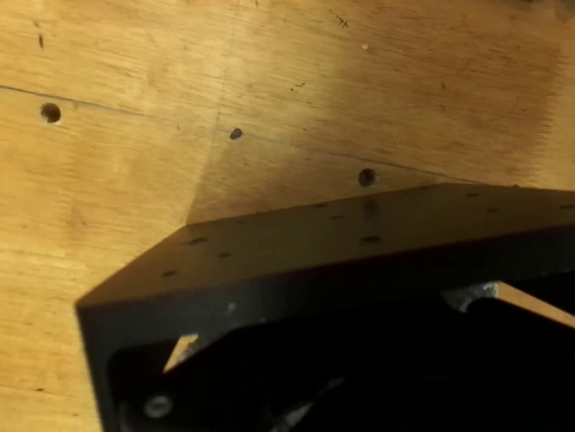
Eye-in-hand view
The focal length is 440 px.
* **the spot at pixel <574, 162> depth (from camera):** 22.9 cm
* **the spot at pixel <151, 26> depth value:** 21.2 cm
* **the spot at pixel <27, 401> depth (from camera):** 23.0 cm
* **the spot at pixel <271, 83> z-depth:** 21.8 cm
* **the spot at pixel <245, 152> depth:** 22.1 cm
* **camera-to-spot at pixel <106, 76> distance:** 21.4 cm
